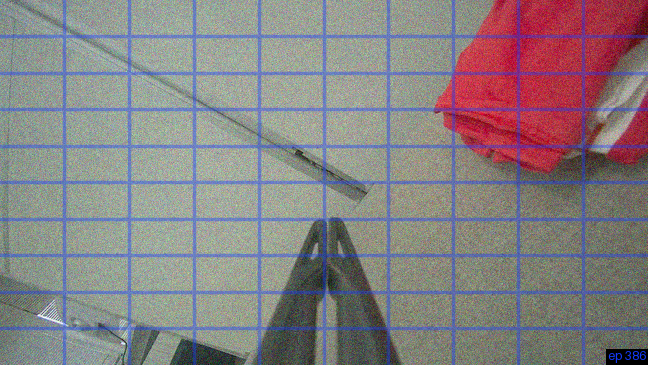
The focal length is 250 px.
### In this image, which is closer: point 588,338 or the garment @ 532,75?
point 588,338

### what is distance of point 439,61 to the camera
63 cm

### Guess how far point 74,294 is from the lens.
101 cm

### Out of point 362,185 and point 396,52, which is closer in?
point 396,52

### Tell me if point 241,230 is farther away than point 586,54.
yes

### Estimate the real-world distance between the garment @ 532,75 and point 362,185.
63 cm

